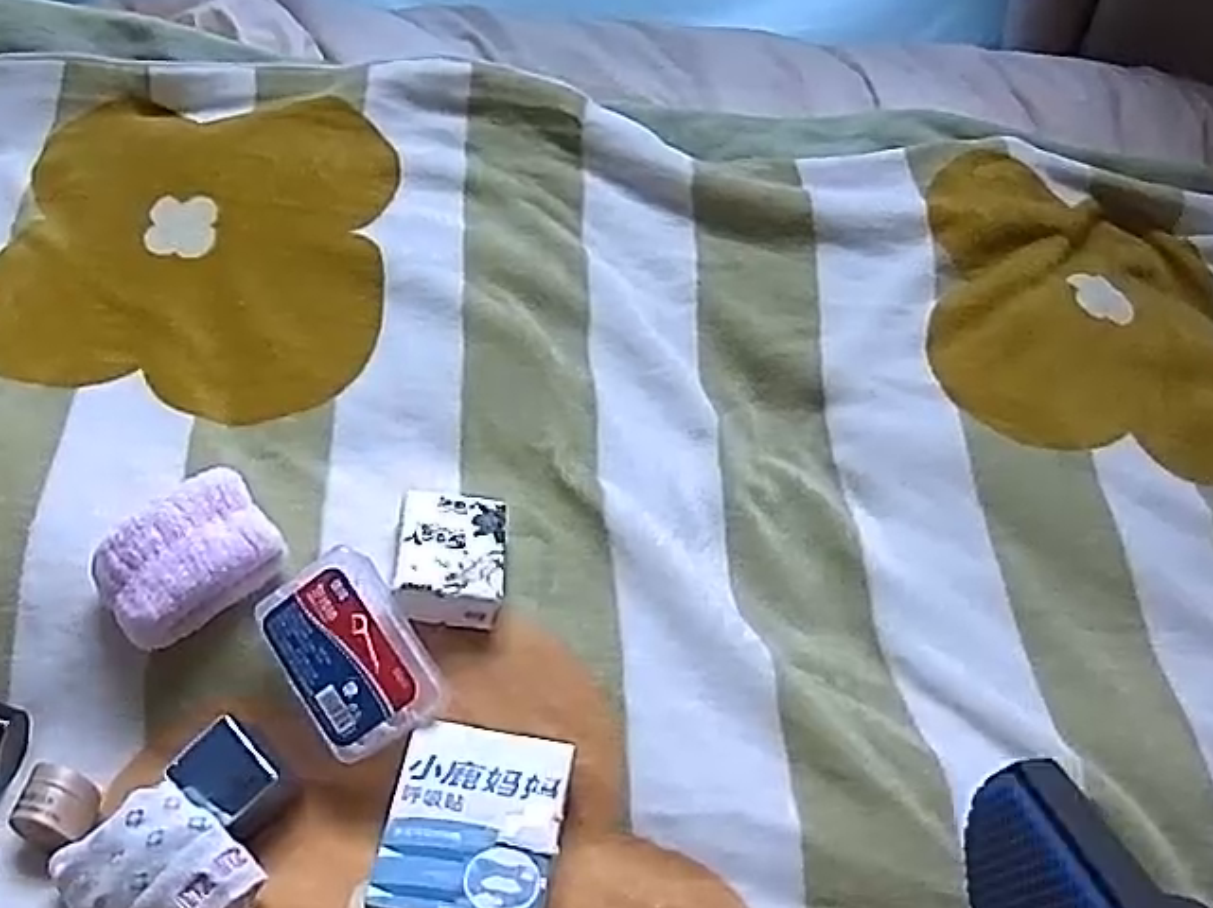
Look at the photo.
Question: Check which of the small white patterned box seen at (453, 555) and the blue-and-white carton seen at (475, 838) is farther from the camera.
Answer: the small white patterned box

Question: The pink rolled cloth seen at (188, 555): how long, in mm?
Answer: 82 millimeters

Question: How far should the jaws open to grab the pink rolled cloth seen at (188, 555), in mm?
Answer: 57 millimeters

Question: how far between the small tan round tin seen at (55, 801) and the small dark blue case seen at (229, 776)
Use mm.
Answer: 76 millimeters

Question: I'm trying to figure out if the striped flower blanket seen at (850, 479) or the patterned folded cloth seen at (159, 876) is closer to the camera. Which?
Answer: the patterned folded cloth

